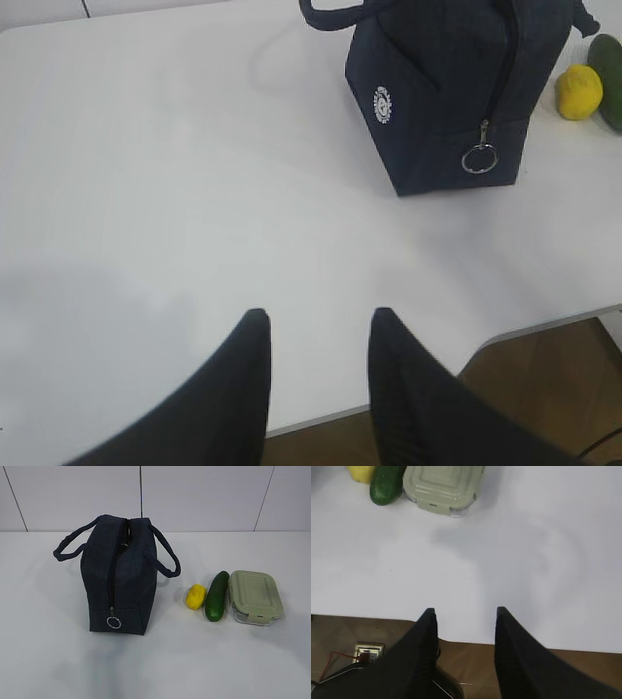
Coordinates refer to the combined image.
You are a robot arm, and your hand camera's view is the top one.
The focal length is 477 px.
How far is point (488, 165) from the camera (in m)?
0.395
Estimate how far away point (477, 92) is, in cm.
34.3
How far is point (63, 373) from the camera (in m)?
0.324
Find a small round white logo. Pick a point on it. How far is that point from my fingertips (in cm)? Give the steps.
Where the fingertips would meet: pixel (321, 358), depth ≈ 12.0 cm
Small round white logo: pixel (384, 106), depth ≈ 40.7 cm
Ahead = object depth - fingertip depth = 40.7 - 12.0 = 28.7 cm
Right of the fingertips ≈ 5.9 cm
Down from the fingertips ≈ -13.0 cm
Total distance = √(ahead² + right² + down²) = √(28.7² + 5.9² + (-13.0)²) = 32.1 cm
